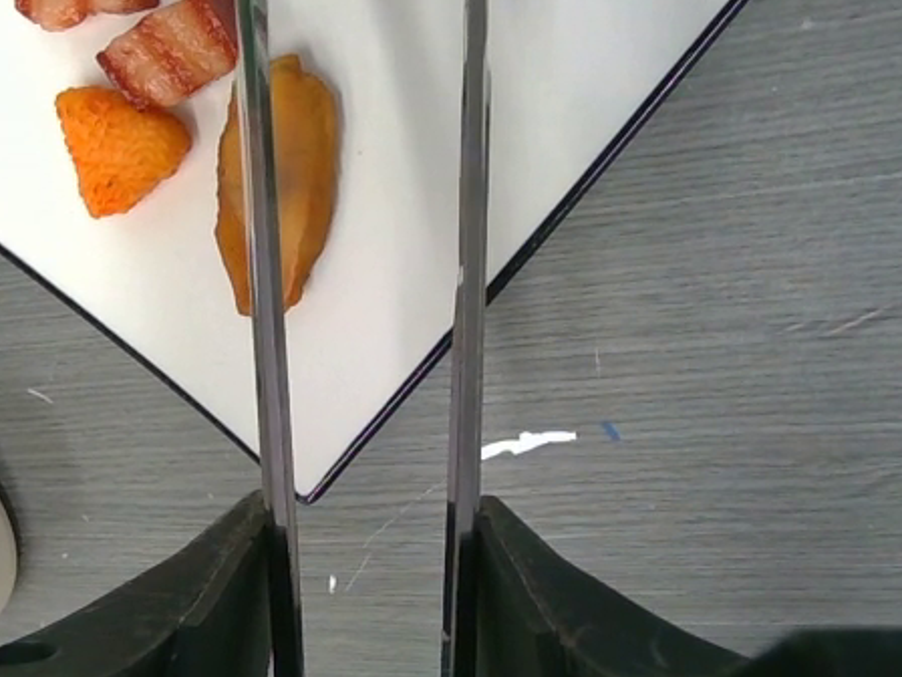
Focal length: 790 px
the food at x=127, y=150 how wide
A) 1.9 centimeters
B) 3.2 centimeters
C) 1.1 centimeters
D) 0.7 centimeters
B)
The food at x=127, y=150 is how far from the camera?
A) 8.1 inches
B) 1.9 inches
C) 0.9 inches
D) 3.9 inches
A)
